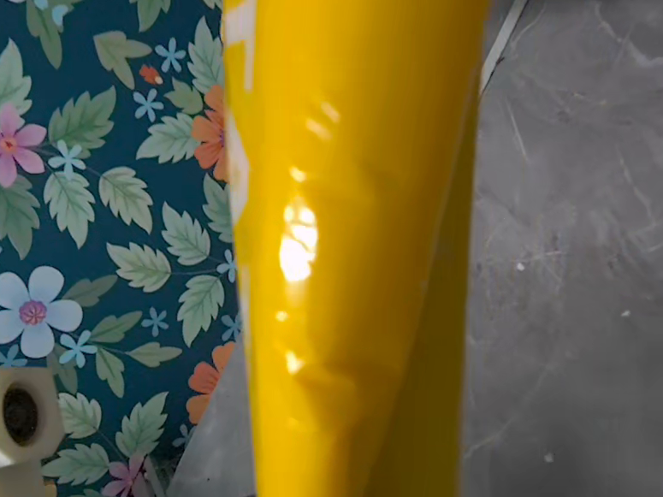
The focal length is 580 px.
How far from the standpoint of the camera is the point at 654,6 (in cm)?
34.6

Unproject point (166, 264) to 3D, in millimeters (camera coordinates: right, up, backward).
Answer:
(-180, -18, -620)

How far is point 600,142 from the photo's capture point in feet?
1.089

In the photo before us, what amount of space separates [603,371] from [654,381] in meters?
0.023

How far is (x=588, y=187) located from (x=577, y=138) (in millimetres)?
36

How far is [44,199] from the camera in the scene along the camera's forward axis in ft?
1.817

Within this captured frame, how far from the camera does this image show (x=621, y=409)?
0.260 meters

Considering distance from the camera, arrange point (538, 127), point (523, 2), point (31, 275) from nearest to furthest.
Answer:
point (538, 127)
point (523, 2)
point (31, 275)

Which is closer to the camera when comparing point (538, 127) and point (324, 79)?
point (324, 79)

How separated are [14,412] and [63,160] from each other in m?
0.418

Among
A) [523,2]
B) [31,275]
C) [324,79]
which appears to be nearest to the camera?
[324,79]

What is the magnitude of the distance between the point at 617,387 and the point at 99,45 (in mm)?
521

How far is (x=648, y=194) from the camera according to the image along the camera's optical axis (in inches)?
11.66

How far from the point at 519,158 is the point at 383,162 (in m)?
0.339

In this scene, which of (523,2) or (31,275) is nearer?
(523,2)

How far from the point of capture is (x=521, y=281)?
13.10 inches

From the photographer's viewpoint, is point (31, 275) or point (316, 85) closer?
point (316, 85)

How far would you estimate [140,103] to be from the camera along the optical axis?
0.585m

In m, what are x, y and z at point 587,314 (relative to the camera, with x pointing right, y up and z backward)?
(0.127, -0.032, -0.294)

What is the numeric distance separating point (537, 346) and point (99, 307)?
45.4cm

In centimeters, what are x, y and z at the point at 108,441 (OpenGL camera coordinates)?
(-24.7, -20.2, -61.4)

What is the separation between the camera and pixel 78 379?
0.591 metres

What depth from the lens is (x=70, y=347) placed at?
584 millimetres
